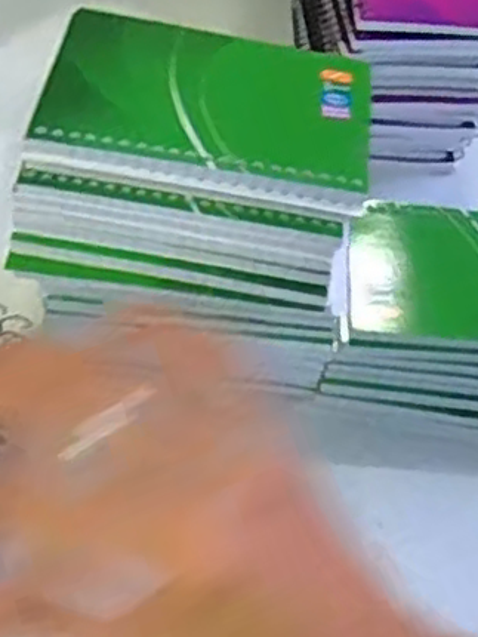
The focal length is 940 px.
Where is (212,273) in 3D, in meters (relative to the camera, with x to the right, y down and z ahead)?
(-0.011, -0.018, 0.377)

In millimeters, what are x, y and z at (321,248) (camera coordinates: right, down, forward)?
(33, -28, 373)

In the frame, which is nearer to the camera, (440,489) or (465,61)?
(440,489)

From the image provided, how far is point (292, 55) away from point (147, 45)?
0.062m

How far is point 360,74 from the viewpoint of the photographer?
1.260 feet

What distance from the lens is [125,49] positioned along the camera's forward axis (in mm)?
381

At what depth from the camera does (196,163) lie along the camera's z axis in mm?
346

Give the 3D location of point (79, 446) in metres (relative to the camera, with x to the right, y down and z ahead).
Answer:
(-0.040, 0.031, 0.238)

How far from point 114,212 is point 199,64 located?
0.072 metres

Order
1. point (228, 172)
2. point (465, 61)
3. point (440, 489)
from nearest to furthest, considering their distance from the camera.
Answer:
point (228, 172) < point (440, 489) < point (465, 61)

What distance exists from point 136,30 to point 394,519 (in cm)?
24.3

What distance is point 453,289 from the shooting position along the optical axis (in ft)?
1.488

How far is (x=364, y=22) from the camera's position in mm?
461

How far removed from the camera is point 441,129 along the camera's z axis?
537 millimetres

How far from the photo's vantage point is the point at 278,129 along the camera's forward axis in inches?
14.36

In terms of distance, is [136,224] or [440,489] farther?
[440,489]

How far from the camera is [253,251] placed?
1.226 ft

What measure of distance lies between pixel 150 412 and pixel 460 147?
0.371 metres

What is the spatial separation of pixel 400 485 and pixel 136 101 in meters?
0.211

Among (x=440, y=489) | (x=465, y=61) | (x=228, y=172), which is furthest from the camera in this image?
(x=465, y=61)

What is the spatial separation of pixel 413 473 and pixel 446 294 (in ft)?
0.281

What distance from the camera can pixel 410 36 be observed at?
1.518 feet
